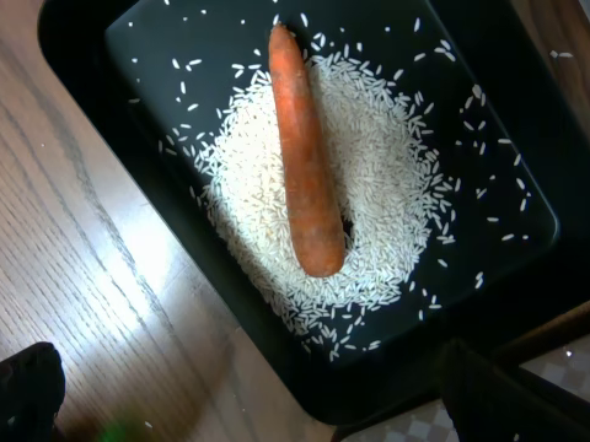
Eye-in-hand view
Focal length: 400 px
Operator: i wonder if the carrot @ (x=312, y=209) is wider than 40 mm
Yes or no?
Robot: no
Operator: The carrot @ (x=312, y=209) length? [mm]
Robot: 129 mm
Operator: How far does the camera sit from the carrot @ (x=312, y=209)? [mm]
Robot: 210 mm
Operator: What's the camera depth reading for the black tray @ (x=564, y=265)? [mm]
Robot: 218 mm
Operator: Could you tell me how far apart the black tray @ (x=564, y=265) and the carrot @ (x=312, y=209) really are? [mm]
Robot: 144 mm
